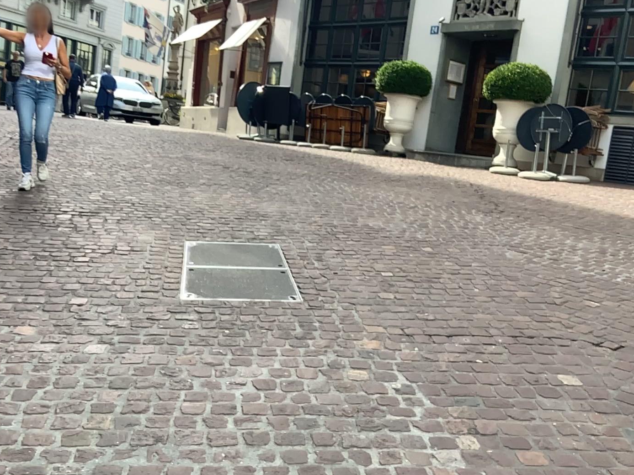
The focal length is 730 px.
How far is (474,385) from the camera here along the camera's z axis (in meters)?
3.06

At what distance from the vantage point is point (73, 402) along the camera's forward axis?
8.66 feet

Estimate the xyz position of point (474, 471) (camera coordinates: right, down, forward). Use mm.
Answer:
(520, 772, 2390)

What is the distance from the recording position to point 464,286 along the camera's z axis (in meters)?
4.53

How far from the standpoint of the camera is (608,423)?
280 cm

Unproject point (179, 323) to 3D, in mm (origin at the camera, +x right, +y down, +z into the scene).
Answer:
(-654, 414, 3494)

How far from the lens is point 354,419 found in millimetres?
2673

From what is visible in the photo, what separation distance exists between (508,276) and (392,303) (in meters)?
1.13

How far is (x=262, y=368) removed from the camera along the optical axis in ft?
10.0

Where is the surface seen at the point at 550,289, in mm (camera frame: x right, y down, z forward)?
(1476, 331, 4591)

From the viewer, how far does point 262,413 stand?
8.73 feet

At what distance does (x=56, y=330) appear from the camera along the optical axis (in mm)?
3297

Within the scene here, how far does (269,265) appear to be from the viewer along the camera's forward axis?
4.63 metres
